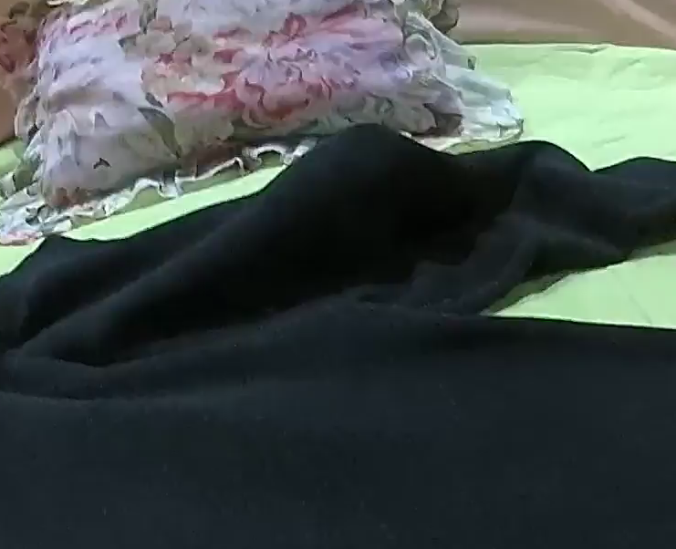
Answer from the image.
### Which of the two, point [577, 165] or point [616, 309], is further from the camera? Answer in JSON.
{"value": "point [577, 165]"}

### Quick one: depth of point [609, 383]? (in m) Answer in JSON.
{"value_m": 0.202}

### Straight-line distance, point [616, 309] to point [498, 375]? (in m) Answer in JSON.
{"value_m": 0.089}

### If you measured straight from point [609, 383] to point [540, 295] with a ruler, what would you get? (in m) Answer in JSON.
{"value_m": 0.080}

